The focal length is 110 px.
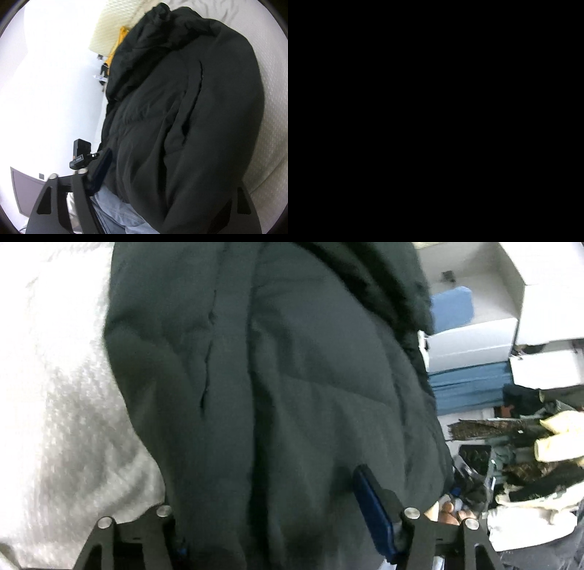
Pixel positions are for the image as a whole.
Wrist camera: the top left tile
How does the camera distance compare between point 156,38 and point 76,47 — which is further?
point 76,47

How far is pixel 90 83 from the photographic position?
1581 millimetres

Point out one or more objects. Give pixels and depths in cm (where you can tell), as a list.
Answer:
- quilted cream headboard [111, 29]: 86.1 cm
- yellow pillow [118, 43]

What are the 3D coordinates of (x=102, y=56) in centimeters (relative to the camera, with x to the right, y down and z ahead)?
(-62.8, -97.3, 140.5)

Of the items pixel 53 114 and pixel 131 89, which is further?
pixel 53 114

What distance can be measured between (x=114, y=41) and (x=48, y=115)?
1.303 metres

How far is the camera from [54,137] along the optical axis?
113.1 centimetres

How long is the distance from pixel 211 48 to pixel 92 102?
1689mm

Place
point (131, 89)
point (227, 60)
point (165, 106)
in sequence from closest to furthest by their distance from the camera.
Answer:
point (227, 60) → point (165, 106) → point (131, 89)

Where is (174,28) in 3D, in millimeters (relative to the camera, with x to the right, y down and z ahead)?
(63, -188, 163)

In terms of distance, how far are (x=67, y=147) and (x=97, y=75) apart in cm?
108.7

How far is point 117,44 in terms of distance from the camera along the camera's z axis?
0.983 m

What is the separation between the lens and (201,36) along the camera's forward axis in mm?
135

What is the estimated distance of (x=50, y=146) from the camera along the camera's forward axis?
42.47 inches

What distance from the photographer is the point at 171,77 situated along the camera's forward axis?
0.185 m

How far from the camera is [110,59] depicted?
45.88 inches

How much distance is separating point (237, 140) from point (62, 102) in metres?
1.744

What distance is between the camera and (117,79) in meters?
0.319
